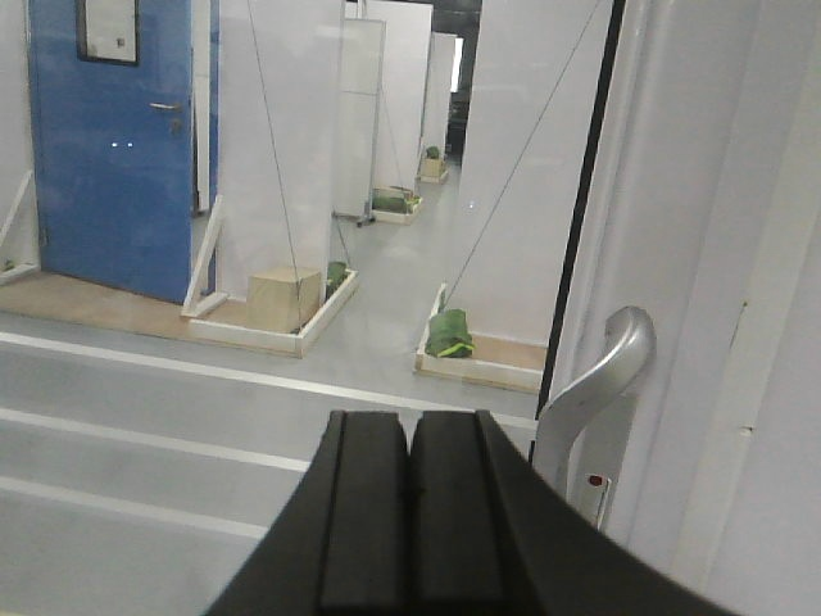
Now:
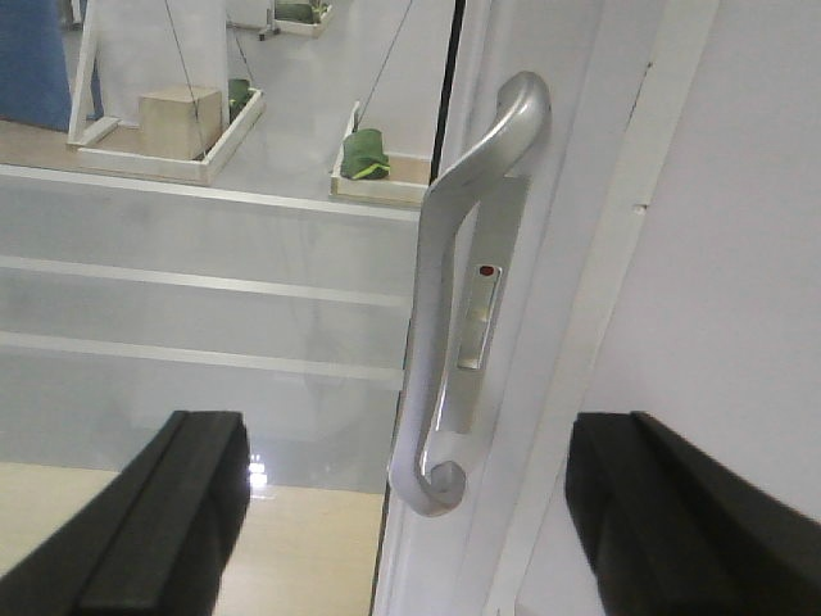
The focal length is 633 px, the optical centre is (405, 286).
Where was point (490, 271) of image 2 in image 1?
[599, 481]
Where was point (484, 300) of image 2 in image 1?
[592, 510]
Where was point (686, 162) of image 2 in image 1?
[788, 389]
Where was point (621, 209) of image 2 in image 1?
[727, 430]
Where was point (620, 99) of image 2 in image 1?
[719, 332]
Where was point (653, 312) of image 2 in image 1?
[766, 534]
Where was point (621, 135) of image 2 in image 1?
[722, 363]
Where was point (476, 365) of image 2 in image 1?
hidden
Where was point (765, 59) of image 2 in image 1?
out of view
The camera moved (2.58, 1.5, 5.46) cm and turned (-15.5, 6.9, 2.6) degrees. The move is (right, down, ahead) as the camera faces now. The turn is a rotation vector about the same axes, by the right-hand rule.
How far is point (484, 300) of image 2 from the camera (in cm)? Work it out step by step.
In image 1: (592, 510)
Lens distortion: small
With the camera's turn undone = (592, 510) rotated by (15.5, -6.9, -2.6) degrees = (509, 320)
Shift in x = 509 − 484 = 25 px
Pixels from centre = 509 − 405 = 104 px
Depth = (focal length × move right − pixels from centre × move ahead) / shift = (633 × 2.58 − 104 × 5.46) / 25 = (1633.14 − 567.84) / 25 = 1065.3 / 25 = 42.6 cm
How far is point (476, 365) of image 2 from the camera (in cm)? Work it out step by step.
In image 1: hidden, so can't triangulate
Depth ≈ 43.6 cm
